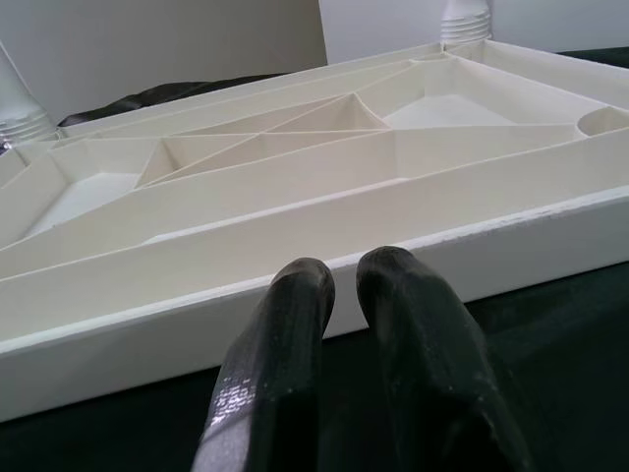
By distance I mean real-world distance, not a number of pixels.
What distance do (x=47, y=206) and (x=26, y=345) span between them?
0.586ft

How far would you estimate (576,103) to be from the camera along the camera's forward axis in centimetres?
17.4

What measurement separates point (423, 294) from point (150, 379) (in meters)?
0.103

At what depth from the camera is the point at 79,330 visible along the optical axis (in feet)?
0.387

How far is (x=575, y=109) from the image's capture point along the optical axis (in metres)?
0.174

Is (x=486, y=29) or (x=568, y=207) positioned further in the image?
(x=486, y=29)

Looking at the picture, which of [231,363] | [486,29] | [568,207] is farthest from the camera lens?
[486,29]

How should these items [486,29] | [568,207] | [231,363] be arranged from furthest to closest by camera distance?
1. [486,29]
2. [568,207]
3. [231,363]

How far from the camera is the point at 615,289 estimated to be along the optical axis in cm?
13.0

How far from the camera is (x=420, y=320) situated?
0.217 ft

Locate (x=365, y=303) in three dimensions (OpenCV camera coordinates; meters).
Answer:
(0.012, 0.017, 0.094)

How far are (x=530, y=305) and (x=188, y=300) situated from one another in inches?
4.27

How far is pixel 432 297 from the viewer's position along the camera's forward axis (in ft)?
0.230

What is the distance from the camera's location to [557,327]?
127 mm

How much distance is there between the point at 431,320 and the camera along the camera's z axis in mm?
66

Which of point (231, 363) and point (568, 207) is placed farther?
point (568, 207)

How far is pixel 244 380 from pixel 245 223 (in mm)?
76

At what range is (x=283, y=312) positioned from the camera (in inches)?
2.68

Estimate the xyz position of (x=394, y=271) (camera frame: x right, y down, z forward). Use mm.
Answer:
(16, 8, 79)

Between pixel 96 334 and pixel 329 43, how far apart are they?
1.559 feet

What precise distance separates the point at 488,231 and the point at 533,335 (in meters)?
0.036

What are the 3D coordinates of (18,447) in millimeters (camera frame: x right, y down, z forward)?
(-86, 62, 115)

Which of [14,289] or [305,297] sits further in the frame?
[14,289]
